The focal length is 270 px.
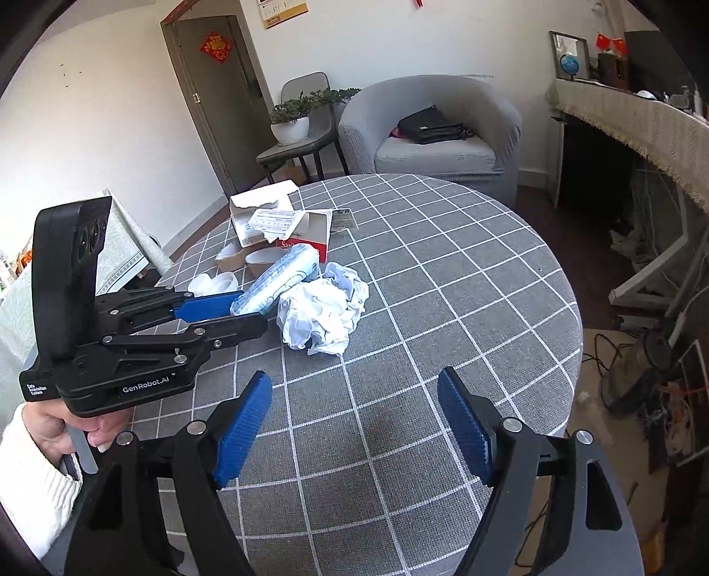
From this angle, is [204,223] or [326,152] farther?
[204,223]

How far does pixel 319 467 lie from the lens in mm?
124

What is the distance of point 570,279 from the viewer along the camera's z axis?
0.77 metres

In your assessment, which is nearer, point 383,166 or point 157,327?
point 157,327

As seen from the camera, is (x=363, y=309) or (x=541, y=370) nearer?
(x=541, y=370)

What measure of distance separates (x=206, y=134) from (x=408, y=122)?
1.85 meters

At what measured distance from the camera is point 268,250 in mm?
258

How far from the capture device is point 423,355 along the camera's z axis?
0.527 ft

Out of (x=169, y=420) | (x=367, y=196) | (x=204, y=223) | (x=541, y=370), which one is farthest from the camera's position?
(x=204, y=223)

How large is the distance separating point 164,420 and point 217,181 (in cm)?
255.0

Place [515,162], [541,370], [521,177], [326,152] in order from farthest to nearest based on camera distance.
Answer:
[326,152] → [521,177] → [515,162] → [541,370]

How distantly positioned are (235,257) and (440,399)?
255mm

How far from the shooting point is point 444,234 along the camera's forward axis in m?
0.24

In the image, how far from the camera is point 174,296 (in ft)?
0.57

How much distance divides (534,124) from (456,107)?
20.00 inches

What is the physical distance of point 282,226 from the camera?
221 millimetres

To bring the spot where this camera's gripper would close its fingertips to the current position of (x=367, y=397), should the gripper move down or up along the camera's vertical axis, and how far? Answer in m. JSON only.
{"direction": "down", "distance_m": 0.020}

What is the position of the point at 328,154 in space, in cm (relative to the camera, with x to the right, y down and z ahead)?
(-17.1, -97.4, 165.6)

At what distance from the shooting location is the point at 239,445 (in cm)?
7.6

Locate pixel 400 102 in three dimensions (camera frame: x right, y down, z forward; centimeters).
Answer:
(24.2, -101.3, 112.3)

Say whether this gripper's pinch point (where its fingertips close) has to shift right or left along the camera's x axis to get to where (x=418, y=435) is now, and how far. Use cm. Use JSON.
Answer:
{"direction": "right", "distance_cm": 3.2}

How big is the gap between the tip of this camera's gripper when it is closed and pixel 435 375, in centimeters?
5.1

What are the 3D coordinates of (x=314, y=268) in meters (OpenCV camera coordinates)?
(-0.028, -0.021, 0.192)

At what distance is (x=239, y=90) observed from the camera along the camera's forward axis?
1.92m

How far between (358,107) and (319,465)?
47.54 inches

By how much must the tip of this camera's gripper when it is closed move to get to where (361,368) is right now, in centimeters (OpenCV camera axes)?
(0.4, 0.7, 3.6)

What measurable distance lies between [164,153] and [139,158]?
0.24 meters
